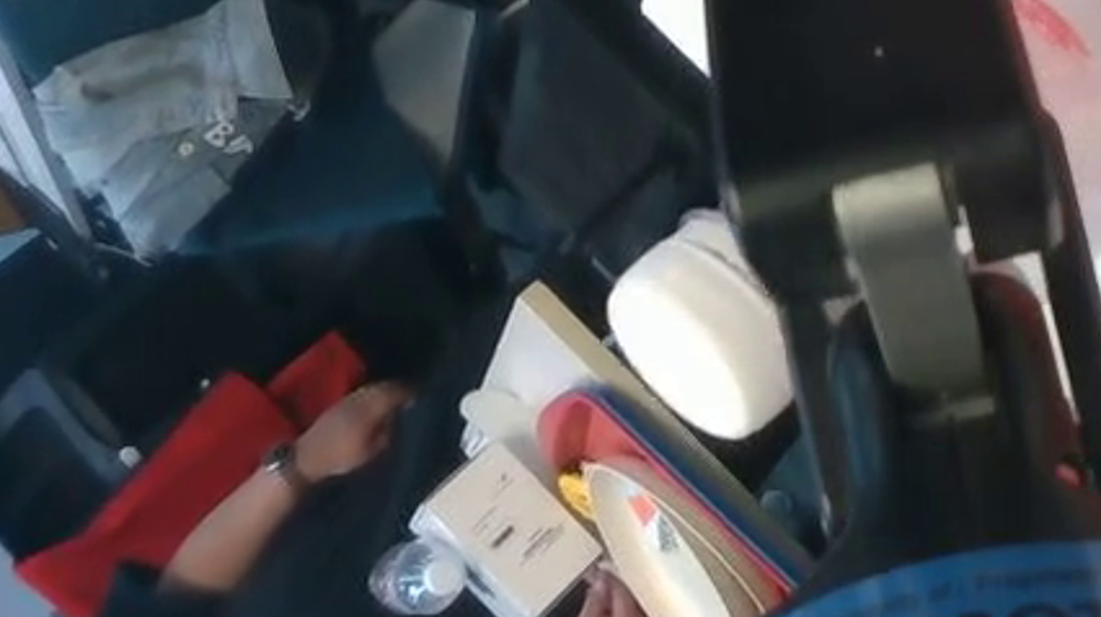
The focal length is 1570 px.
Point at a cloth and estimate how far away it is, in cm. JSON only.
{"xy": [239, 419], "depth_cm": 229.9}
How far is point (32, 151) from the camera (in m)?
2.525
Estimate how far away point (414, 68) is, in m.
2.168
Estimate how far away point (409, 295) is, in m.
2.549
